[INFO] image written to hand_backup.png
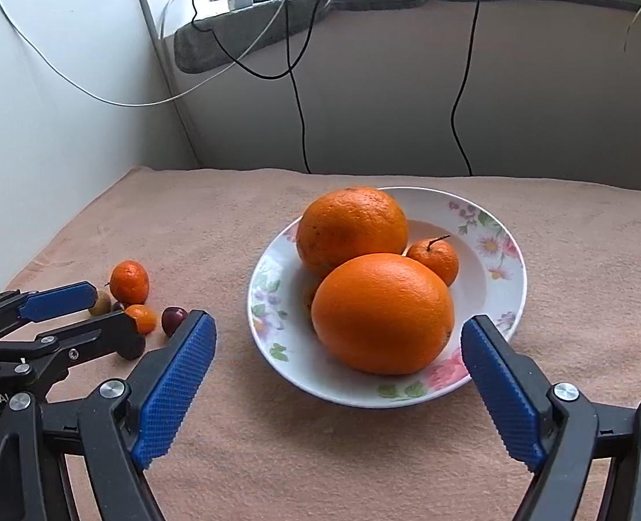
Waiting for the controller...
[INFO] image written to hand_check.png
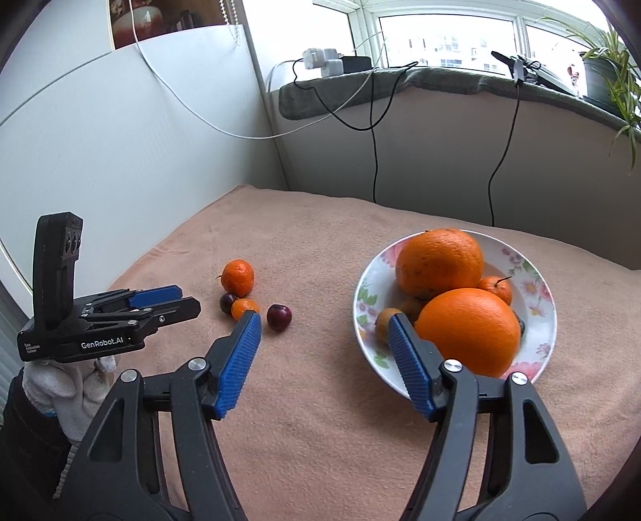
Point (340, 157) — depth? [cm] Approximately 48.8 centimetres
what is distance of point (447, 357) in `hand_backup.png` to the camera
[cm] Approximately 17.9 centimetres
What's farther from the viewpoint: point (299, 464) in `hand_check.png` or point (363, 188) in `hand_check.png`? Point (363, 188) in `hand_check.png`
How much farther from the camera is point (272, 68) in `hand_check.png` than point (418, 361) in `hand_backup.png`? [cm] 30.5 centimetres
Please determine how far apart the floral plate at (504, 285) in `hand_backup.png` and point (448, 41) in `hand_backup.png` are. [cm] Approximately 31.4 centimetres
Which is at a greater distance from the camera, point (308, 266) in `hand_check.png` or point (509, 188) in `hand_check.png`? Point (509, 188) in `hand_check.png`
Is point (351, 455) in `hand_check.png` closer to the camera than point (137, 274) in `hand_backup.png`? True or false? True
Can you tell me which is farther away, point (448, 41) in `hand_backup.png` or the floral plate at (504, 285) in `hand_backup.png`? Point (448, 41) in `hand_backup.png`
